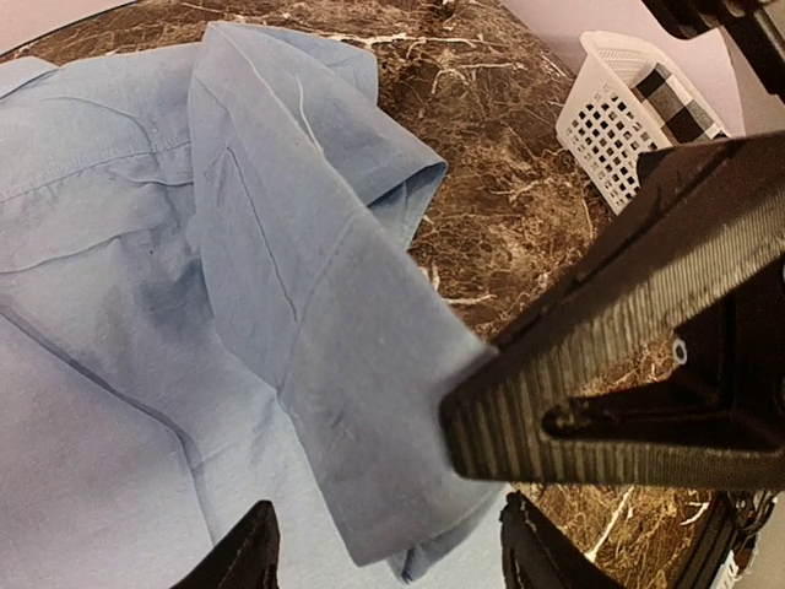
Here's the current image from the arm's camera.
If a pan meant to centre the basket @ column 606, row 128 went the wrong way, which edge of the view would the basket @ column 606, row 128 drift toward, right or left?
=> right
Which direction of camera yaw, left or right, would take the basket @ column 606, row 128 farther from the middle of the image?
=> left
